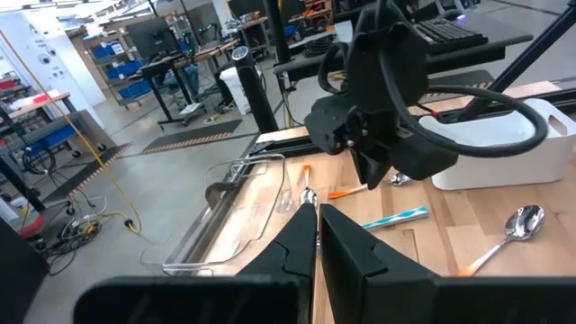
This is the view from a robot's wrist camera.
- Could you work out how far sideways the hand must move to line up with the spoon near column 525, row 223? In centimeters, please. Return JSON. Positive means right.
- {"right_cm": 28.8}
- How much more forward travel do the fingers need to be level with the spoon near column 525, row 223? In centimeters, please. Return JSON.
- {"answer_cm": 22.5}
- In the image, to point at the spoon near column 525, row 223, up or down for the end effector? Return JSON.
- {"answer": "down"}
